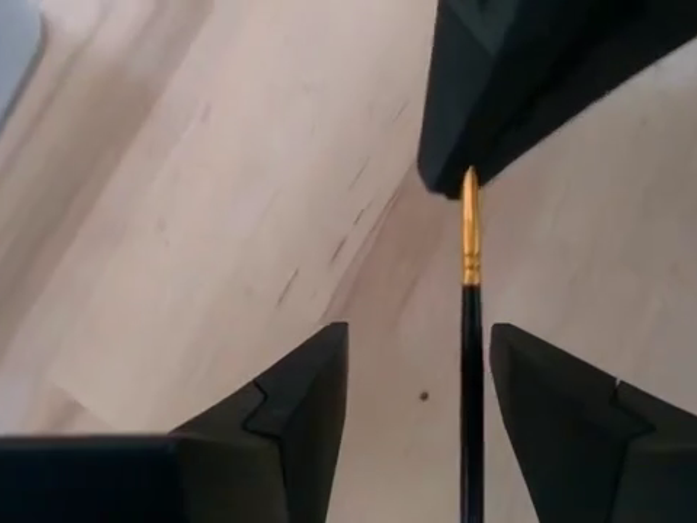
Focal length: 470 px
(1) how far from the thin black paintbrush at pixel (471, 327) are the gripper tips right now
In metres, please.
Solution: 0.015
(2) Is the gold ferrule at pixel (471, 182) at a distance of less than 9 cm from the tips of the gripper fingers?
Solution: Yes
